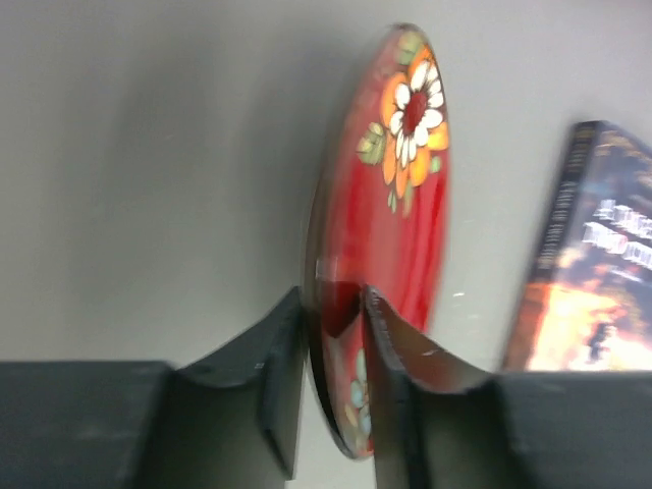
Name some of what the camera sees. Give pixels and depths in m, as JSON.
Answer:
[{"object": "plate", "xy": [392, 204], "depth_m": 0.156}]

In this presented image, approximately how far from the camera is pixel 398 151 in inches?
6.16

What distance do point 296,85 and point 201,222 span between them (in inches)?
3.01

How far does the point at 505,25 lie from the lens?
0.231 m

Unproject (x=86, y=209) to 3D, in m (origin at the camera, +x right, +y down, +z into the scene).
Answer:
(-0.096, -0.014, 0.154)

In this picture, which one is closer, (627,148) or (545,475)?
(545,475)

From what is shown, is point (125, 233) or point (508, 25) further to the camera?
point (508, 25)

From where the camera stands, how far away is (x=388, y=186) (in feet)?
0.495

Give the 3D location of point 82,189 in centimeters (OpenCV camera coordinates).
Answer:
(-9.6, -2.1, 15.3)

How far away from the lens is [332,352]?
0.125m

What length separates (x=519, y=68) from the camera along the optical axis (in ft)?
0.786

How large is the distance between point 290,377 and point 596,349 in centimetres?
27.4

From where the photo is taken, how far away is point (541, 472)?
2.9cm

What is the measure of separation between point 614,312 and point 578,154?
118 mm

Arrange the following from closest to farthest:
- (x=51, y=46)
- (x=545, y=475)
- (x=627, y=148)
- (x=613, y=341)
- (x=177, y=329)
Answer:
1. (x=545, y=475)
2. (x=51, y=46)
3. (x=177, y=329)
4. (x=627, y=148)
5. (x=613, y=341)

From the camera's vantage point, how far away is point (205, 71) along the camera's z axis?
16.5 cm

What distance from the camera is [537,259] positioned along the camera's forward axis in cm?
26.6

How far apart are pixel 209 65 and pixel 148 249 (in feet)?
0.266
